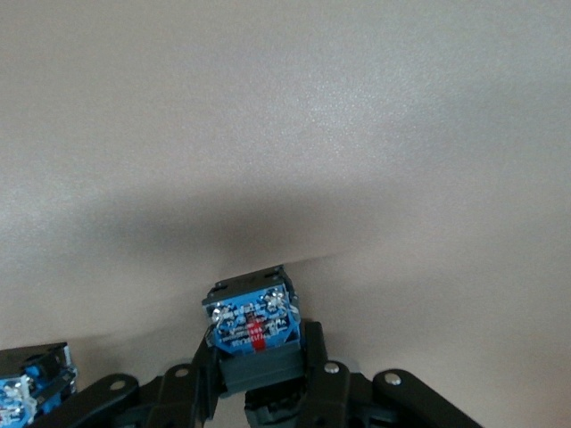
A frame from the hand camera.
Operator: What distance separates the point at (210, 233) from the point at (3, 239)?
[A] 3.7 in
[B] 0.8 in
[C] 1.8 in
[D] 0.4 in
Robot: A
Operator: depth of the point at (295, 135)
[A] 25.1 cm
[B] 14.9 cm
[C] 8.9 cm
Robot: B
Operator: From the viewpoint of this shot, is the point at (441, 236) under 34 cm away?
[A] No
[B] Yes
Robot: B
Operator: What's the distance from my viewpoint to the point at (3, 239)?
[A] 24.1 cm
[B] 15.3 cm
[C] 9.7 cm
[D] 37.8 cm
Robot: B
